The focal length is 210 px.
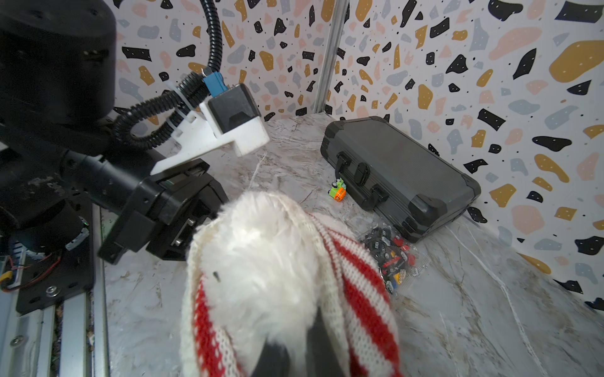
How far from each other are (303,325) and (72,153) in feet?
0.620

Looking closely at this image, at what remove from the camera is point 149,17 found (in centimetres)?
47.7

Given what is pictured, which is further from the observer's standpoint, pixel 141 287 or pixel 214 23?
pixel 141 287

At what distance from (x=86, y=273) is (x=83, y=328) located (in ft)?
0.228

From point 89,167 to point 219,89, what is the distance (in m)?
0.106

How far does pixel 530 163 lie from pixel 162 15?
87.1 cm

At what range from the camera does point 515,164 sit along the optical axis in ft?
1.554

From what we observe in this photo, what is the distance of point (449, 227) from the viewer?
49.9cm

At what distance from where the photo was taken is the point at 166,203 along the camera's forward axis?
140 mm

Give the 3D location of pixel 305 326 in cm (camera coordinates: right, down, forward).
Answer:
(0.3, 4.2, 6.8)

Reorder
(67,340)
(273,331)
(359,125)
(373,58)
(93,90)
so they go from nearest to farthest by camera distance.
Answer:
(273,331) → (93,90) → (67,340) → (359,125) → (373,58)

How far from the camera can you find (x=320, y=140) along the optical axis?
2.261ft

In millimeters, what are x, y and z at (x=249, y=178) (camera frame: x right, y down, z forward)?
(-113, -16, 505)

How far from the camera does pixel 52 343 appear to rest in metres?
0.250

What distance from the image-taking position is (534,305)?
38.9 centimetres

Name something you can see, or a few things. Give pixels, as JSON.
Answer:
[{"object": "sweater", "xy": [360, 293]}]

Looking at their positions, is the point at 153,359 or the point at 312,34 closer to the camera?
the point at 153,359

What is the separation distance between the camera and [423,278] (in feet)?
1.278
